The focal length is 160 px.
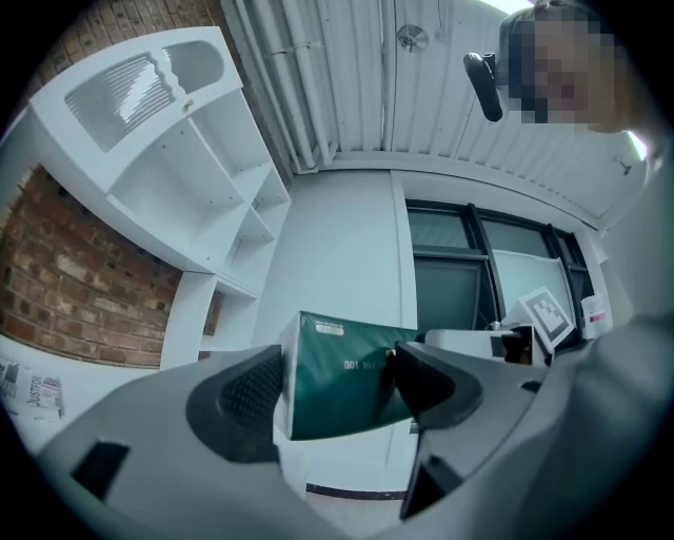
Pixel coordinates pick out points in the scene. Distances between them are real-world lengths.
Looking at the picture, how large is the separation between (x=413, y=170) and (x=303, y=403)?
192.3 cm

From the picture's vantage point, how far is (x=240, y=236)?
2.720 ft

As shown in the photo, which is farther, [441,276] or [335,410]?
[441,276]

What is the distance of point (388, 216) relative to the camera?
1.239m

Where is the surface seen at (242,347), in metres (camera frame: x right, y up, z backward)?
(-0.441, -0.356, -0.622)

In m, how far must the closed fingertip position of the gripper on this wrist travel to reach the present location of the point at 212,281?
0.565

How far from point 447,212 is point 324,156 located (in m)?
1.541

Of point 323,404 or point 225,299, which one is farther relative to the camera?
point 225,299

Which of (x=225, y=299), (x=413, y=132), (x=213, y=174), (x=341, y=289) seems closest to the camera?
(x=213, y=174)

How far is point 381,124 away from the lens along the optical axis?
1189 mm

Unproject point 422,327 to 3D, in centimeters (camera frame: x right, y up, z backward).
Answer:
(72.1, -49.5, -123.2)

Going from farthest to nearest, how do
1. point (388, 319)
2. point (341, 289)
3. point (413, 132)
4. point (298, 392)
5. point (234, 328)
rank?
point (413, 132) > point (341, 289) > point (388, 319) > point (234, 328) > point (298, 392)

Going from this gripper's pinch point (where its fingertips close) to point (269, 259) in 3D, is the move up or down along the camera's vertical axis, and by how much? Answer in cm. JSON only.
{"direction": "up", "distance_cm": 10.6}

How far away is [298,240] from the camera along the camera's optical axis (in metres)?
1.234

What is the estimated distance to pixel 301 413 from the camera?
61 millimetres

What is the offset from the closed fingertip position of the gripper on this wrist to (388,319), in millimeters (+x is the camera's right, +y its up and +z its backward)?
(294, -249, -821)

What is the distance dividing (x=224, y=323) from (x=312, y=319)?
2.777 feet

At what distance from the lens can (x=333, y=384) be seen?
0.240 ft

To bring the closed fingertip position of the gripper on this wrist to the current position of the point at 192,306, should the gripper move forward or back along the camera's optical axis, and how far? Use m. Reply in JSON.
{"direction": "forward", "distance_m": 0.321}

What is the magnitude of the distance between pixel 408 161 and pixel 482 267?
4.273ft

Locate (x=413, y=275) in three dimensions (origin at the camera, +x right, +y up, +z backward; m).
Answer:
(0.497, -0.039, -1.004)

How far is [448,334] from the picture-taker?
123 mm

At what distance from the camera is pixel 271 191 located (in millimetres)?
875

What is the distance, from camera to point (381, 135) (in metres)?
1.294

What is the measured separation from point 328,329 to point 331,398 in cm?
3.7

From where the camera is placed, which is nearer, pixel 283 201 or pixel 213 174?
pixel 213 174

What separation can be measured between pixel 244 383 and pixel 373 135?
6.300 ft
